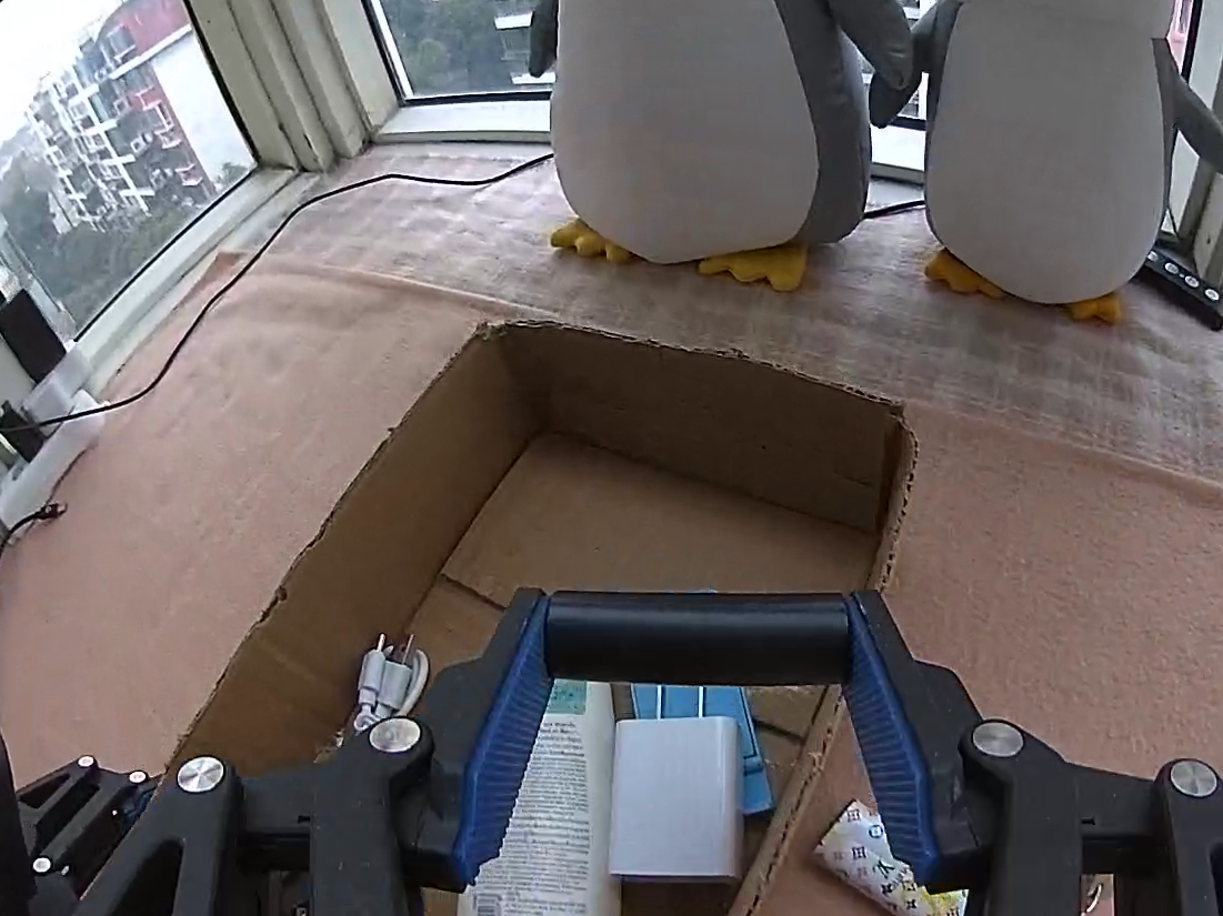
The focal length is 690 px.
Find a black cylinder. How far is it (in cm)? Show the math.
Position in the image: (699, 636)
Edge pixels: (698, 593), (698, 684)
Size in pixels = 684 - 593 = 91 px
Actual size: about 1.6 cm
Distance from the camera = focal length * actual size / size in pixels = 690 * 1.6 / 91 = 12.1 cm
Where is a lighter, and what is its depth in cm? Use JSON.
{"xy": [873, 866], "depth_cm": 16.7}
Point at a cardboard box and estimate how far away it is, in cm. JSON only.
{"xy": [693, 383], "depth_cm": 23.7}
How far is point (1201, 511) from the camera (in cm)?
22.7
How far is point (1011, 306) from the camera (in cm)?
31.8
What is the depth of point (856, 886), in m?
0.166
